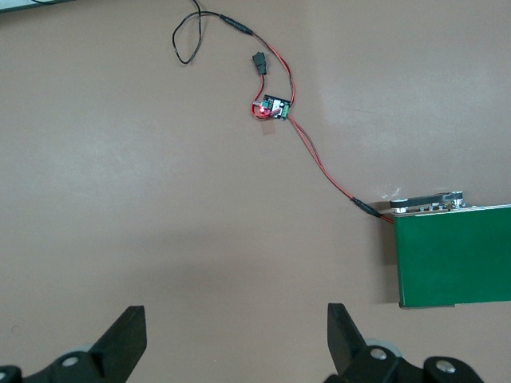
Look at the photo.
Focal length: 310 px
fingertip-to-small circuit board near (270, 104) displacement: right 3.1 centimeters, up 19.0 centimeters, forward 40.6 centimeters
